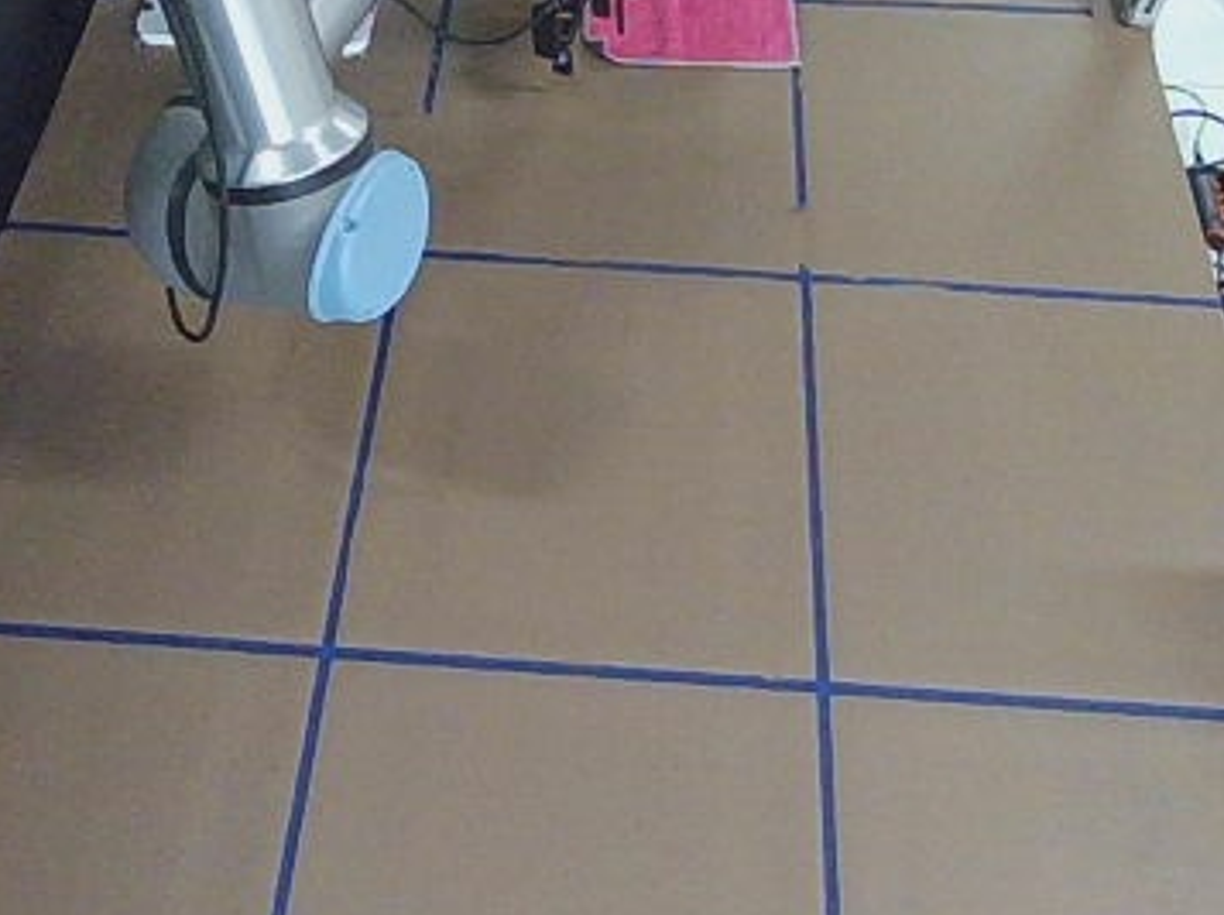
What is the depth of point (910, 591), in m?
1.055
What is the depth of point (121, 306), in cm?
121.7
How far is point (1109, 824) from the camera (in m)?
0.948
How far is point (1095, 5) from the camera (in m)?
1.456
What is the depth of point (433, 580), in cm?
105.9
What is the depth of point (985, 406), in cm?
115.7
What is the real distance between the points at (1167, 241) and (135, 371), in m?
1.012
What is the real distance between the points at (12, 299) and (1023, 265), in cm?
98.8
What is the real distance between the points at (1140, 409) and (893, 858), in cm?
47.3
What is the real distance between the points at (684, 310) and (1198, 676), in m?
0.529
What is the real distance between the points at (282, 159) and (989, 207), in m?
0.790
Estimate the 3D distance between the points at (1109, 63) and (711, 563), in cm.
76.1
